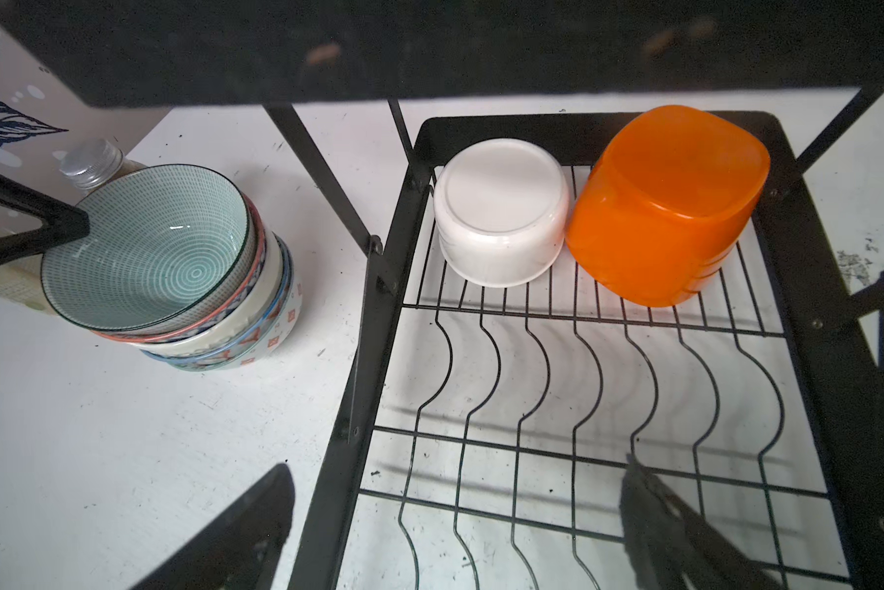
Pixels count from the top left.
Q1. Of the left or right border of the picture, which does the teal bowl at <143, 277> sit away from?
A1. right

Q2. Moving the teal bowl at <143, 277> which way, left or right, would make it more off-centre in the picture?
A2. left

